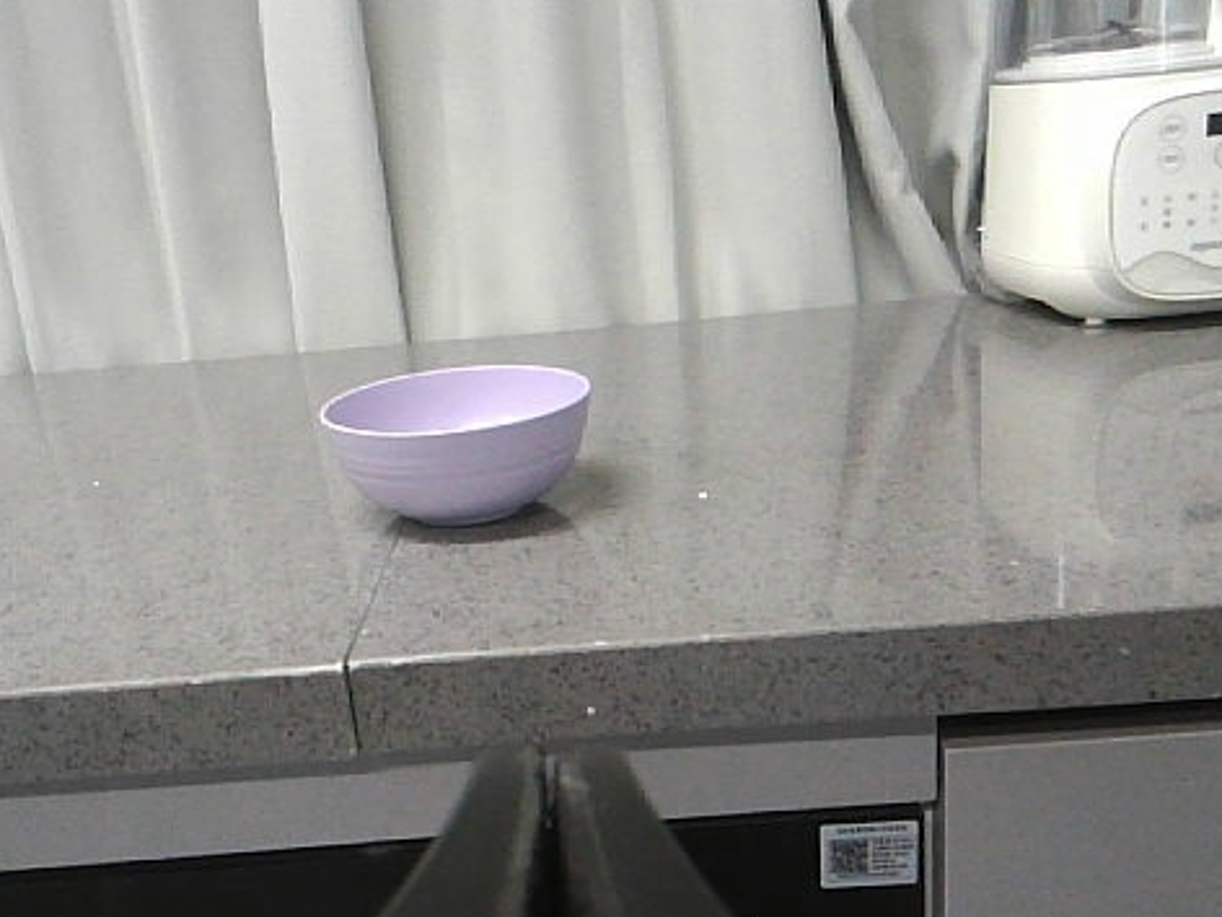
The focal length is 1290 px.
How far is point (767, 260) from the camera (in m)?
1.078
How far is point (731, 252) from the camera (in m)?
1.083
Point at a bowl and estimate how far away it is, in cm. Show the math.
Location: (454, 446)
Edges: (332, 445), (578, 445)
Apparent size = 578 − 332 = 246 px
True size ≈ 11.5 cm
Depth = focal length × true size / apparent size = 1290 × 11.5 / 246 = 60.3 cm
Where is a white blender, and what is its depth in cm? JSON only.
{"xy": [1161, 133], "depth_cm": 82.3}
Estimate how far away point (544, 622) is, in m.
0.506
